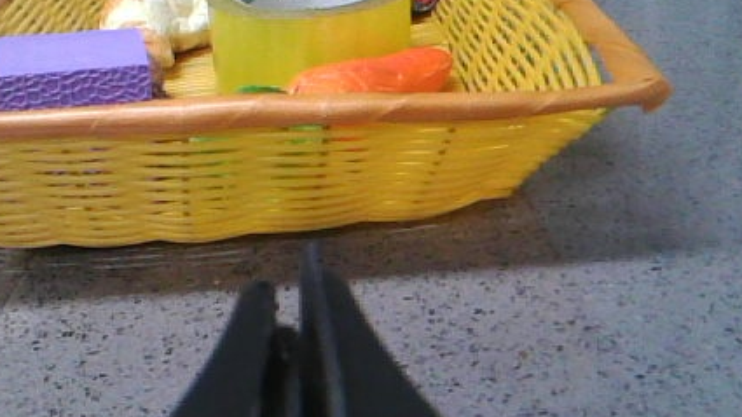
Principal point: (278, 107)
**Question:** Camera-frame coordinates of the tape (x right, y down, z forward), in cm?
**Answer:** (1.6, -3.9, 41.6)

